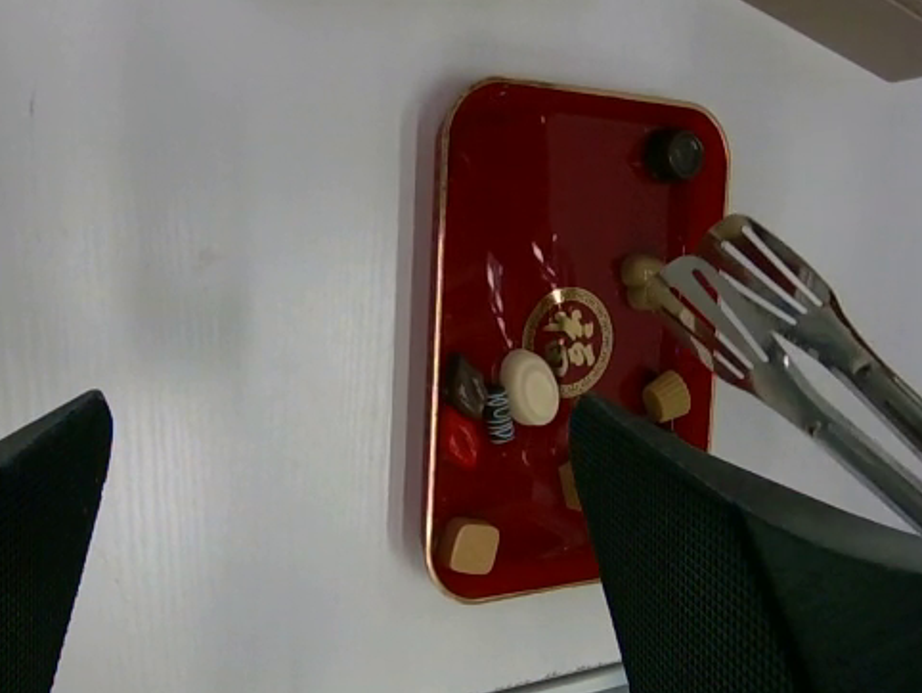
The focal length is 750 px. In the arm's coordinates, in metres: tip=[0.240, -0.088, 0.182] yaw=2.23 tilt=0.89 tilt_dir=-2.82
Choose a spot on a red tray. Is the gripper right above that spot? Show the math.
Red tray: pixel (548, 198)
Spot straight below the gripper: (188, 347)
Error right in the picture ≈ 0.172 m
Error up in the picture ≈ 0.067 m
Picture right, in the arm's axes = (cos(yaw), sin(yaw)) = (cos(2.23), sin(2.23)) = (-0.612, 0.790)
Picture up, in the arm's axes = (-sin(yaw), cos(yaw)) = (-0.790, -0.612)
Move = error right * picture right + error up * picture up = 0.172 * (-0.612, 0.790) + 0.067 * (-0.790, -0.612) = (-0.158, 0.095) m
New position = tip + move = (0.240, -0.088) + (-0.158, 0.095) = (0.082, 0.007) m
Length of the move = sqrt((-0.158)^2 + 0.095^2) = 0.184 m
Lined up (within 0.02 m)? 0.184 >= 0.02, so no
